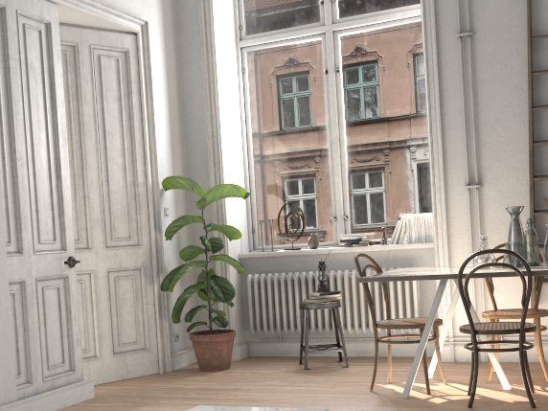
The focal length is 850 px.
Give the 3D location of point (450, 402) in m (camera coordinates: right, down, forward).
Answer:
(1.06, 1.19, 5.17)

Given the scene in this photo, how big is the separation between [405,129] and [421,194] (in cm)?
56

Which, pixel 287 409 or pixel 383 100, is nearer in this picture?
pixel 287 409

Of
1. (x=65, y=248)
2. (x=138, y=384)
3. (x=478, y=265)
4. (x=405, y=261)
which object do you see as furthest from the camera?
(x=405, y=261)

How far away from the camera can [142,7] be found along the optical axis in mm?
7141

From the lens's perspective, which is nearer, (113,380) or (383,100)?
(113,380)

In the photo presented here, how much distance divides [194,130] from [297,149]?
3.11 feet

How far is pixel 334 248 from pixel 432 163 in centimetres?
112

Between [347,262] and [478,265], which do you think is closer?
[478,265]

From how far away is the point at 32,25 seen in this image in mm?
5762

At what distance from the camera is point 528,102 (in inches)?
257

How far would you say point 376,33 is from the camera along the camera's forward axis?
24.9 ft

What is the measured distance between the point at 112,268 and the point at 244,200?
5.56ft

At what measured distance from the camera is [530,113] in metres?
6.51

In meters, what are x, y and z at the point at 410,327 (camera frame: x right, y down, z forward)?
(0.87, 0.78, 5.52)

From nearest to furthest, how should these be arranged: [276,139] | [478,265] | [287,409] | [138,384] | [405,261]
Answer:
[287,409], [478,265], [138,384], [405,261], [276,139]

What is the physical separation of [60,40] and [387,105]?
111 inches

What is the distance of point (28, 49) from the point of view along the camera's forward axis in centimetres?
570

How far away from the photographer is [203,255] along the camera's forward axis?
759 centimetres

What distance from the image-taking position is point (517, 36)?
6.66 metres

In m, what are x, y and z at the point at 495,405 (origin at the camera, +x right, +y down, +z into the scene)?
(1.29, 1.17, 5.03)

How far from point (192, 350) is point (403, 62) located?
121 inches

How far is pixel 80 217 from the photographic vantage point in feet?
21.4
